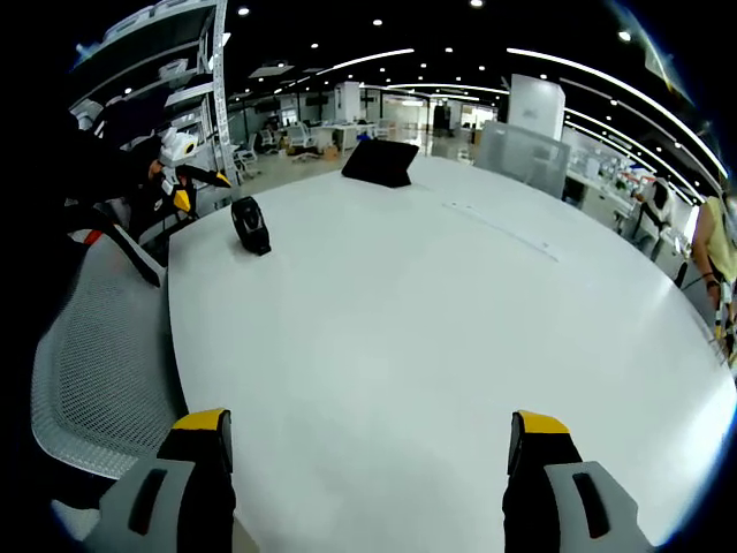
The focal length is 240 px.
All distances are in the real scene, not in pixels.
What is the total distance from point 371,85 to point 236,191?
572.5 centimetres

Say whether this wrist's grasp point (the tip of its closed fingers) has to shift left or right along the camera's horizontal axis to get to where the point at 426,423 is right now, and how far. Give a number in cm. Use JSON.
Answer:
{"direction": "right", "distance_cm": 4.3}

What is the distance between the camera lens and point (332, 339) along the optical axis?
25.1cm

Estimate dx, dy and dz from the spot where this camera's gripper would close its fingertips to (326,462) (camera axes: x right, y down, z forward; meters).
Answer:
(-0.040, 0.072, 0.032)

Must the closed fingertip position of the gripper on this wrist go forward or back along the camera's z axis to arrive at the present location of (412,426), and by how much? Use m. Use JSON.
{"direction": "forward", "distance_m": 0.056}

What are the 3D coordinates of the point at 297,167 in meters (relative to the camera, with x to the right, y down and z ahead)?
(-1.175, -1.992, 3.391)

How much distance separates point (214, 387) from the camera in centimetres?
20.0

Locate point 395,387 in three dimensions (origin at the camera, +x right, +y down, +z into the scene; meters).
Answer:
(0.022, 0.086, 0.210)

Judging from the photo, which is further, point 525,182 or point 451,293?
point 525,182

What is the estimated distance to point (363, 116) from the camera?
4679 millimetres

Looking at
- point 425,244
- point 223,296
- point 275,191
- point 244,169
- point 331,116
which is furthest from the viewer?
point 331,116

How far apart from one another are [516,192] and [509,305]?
0.583 metres

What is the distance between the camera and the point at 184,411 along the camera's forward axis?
190 millimetres

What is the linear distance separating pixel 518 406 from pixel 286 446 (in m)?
0.214

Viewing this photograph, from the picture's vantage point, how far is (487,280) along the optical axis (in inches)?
12.63

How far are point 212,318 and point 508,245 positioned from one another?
0.490 m

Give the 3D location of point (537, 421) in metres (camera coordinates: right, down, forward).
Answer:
(0.066, 0.051, 0.070)

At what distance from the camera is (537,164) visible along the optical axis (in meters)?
0.832

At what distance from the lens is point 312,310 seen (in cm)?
28.1

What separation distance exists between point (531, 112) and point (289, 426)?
557.2cm

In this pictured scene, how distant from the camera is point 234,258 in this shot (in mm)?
371

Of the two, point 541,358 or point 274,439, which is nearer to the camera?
point 274,439

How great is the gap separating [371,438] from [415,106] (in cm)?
664.7

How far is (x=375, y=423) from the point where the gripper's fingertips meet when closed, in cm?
7.6

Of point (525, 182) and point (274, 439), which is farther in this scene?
point (525, 182)

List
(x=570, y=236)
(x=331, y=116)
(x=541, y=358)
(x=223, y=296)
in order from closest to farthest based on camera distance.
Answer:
1. (x=541, y=358)
2. (x=223, y=296)
3. (x=570, y=236)
4. (x=331, y=116)

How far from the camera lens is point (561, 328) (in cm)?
25.0
